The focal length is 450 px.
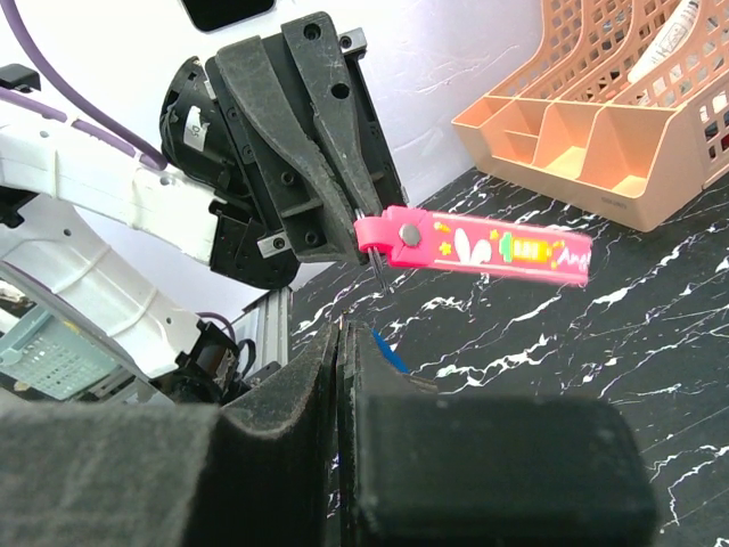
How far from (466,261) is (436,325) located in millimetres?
357

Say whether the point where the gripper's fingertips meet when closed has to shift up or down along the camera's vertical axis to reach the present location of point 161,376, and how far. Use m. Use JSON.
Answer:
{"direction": "down", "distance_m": 0.084}

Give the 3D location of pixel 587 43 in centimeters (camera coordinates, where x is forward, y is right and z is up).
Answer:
(57.4, 28.7, 30.3)

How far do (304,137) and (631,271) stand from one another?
0.34 metres

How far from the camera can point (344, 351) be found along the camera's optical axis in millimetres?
117

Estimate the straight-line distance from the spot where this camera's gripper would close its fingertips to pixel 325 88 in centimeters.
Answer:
10.3

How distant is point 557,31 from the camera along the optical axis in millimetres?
636

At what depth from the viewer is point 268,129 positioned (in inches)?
7.16

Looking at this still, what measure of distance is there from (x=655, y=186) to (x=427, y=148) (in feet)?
1.25

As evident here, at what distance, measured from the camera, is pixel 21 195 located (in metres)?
0.35

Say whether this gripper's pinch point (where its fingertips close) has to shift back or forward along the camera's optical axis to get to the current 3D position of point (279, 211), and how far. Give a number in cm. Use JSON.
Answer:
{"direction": "forward", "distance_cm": 6.0}

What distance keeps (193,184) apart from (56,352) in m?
0.78

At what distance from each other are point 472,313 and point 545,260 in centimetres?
33.5

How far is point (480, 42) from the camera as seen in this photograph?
0.65 metres

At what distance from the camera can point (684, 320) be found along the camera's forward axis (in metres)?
0.33

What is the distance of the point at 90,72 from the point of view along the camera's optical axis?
0.57 m

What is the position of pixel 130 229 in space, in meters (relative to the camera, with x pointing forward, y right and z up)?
(0.708, -0.373, 0.076)

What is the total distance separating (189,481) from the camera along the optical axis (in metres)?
0.03

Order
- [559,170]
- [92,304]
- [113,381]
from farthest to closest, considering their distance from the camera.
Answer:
[113,381] → [559,170] → [92,304]

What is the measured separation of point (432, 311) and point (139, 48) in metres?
0.49

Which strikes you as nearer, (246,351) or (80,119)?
(80,119)

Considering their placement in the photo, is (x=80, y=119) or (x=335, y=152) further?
(x=80, y=119)

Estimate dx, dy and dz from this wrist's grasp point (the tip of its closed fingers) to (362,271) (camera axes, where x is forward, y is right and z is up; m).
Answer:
(0.526, 0.004, 0.026)

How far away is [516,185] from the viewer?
0.60m

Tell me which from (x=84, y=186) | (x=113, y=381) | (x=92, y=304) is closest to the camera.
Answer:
(x=84, y=186)

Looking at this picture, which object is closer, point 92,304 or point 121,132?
point 121,132

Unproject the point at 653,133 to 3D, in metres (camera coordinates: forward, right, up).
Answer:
(0.411, 0.267, 0.133)
